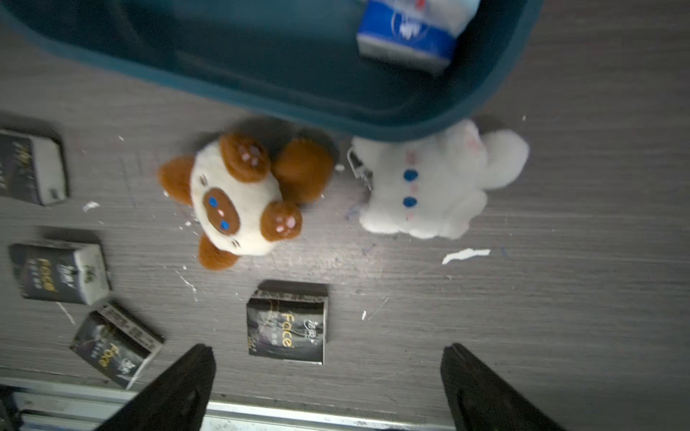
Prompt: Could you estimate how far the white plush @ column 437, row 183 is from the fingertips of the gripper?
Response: Approximately 0.093 m.

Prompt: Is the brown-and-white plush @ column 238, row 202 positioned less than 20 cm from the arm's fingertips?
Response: Yes.

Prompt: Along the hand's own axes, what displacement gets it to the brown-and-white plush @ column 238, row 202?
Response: Left by 0.062 m; up by 0.027 m; forward by 0.077 m.

